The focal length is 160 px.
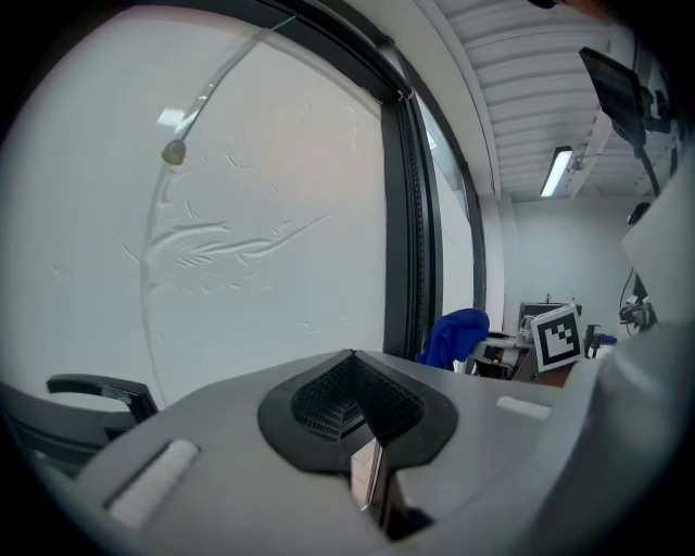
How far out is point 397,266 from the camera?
34.3 centimetres

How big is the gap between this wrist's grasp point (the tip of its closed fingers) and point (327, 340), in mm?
157

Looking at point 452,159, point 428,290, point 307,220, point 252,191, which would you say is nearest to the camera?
point 252,191

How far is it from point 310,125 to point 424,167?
0.28 metres

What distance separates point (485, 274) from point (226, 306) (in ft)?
9.46

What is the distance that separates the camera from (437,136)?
1.09 meters

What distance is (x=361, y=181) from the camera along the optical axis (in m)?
0.31

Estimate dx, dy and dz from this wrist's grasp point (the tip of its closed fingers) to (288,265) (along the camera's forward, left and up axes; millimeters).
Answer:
(101, 88, 64)

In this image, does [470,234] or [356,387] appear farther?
[470,234]

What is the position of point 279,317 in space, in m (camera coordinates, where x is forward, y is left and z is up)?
(0.200, 0.090, -0.057)

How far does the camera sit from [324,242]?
25.1 centimetres

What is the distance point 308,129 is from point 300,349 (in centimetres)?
36.1

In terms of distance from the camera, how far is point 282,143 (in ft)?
0.65

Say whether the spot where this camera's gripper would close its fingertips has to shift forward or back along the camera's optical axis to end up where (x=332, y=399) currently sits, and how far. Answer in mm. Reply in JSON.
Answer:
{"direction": "back", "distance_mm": 29}

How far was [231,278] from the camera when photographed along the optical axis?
0.16 meters

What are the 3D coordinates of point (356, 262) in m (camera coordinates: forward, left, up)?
(0.300, -0.015, 0.021)

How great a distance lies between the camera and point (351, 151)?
0.972 feet

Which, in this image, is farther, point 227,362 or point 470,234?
point 470,234

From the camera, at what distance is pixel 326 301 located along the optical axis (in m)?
0.25

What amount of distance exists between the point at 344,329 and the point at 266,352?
0.13 m

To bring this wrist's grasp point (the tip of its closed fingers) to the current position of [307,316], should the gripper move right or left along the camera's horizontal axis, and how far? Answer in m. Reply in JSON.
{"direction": "left", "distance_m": 0.067}

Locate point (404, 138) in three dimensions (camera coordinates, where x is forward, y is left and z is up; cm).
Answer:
(34.1, -14.6, 35.2)

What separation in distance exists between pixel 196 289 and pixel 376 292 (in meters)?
0.30

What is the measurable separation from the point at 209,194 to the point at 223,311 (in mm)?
133

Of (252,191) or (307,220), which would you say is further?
(307,220)

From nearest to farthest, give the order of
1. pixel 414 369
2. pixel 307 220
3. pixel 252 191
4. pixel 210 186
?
1. pixel 414 369
2. pixel 210 186
3. pixel 252 191
4. pixel 307 220

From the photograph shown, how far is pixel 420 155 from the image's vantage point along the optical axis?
338 millimetres
